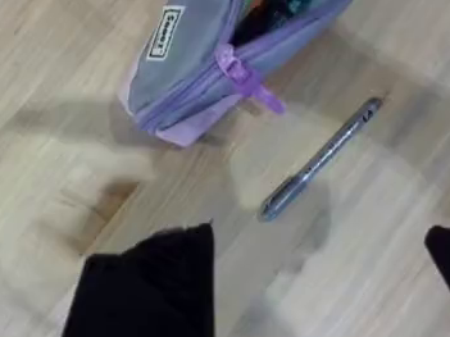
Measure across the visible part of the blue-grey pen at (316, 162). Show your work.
Physical size ≈ 14.5 cm
Edges: (260, 219), (379, 99)
Apparent size = √((379 - 260)² + (219 - 99)²) = 169 px
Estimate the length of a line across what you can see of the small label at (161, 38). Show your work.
Physical size ≈ 4.1 cm
Edges: (154, 59), (174, 5)
Apparent size = √((174 - 154)² + (59 - 5)²) = 58 px
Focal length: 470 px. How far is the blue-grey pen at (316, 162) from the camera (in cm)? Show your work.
Distance = focal length × physical size / apparent size = 470 × 14.5 / 169 = 40.3 cm
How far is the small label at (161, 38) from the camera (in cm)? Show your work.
Distance = focal length × physical size / apparent size = 470 × 4.1 / 58 = 33.2 cm
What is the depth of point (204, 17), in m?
0.298
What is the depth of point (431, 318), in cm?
43.4
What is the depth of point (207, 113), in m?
0.352
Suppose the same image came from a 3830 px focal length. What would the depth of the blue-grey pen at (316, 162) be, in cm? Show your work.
Distance = focal length × physical size / apparent size = 3830 × 14.5 / 169 = 328.6 cm
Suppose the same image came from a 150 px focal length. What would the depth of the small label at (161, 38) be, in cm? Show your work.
Distance = focal length × physical size / apparent size = 150 × 4.1 / 58 = 10.6 cm
